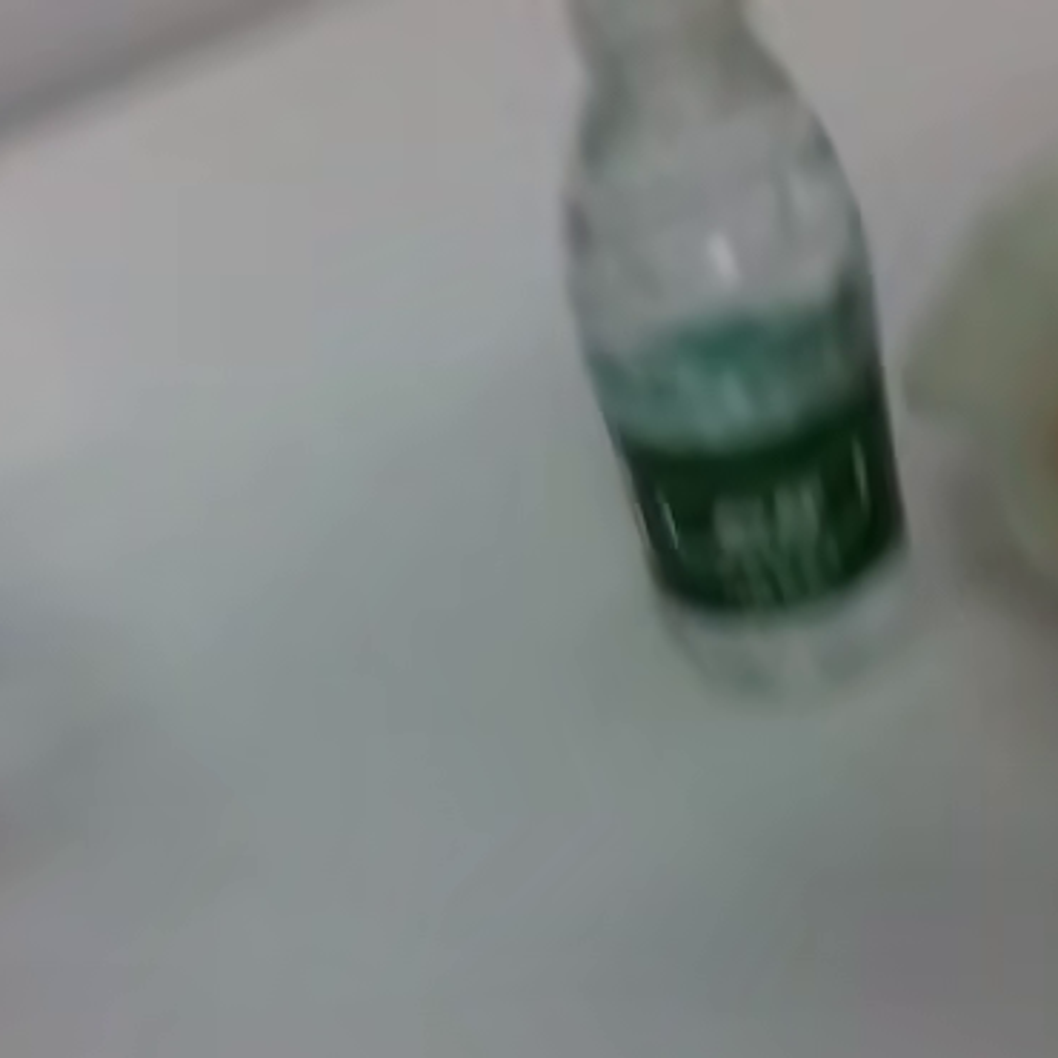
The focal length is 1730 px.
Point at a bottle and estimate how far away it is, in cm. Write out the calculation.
Pixel: (742, 404)
Endpoints: (588, 362), (877, 323)
Apparent span = sqrt((877 - 588)**2 + (362 - 323)**2) = 292 px
Actual span ~ 5.7 cm
Depth = focal length * actual span / apparent span = 1730 * 5.7 / 292 = 33.8 cm
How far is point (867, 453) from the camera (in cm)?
35.9
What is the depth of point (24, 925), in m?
0.420
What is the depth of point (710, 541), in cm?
36.6
